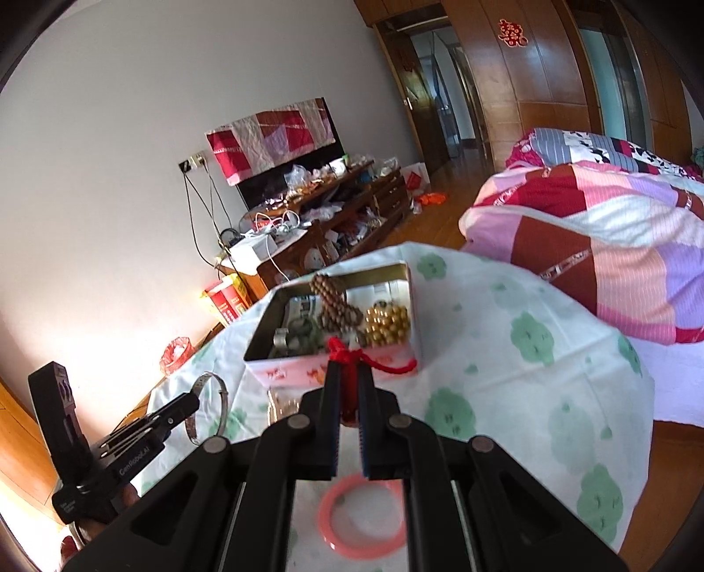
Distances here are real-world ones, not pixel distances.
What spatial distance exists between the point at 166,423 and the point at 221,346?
252 millimetres

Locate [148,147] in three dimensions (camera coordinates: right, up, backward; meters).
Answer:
(-1.069, 0.840, -1.004)

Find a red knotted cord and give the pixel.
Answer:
[352, 357]

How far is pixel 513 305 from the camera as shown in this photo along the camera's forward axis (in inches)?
10.31

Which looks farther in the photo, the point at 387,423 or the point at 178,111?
the point at 178,111

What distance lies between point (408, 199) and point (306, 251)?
1.117 meters

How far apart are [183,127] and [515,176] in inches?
65.23

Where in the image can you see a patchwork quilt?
(594, 238)

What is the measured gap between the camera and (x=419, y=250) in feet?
1.362

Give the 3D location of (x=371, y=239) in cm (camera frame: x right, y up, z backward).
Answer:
(18.4, 40.4, -174.1)

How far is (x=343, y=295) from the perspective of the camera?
1.279 ft

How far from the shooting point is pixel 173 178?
116.9 cm

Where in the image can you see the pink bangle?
(363, 513)

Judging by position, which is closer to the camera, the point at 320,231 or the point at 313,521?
the point at 313,521

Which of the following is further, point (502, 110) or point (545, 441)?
point (502, 110)

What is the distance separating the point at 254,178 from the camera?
4.542ft

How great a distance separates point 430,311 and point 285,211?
1125mm

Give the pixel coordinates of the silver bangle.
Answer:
[207,409]

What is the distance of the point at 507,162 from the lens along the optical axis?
1.011 m

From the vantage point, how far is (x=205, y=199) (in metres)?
1.330

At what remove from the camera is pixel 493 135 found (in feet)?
6.982
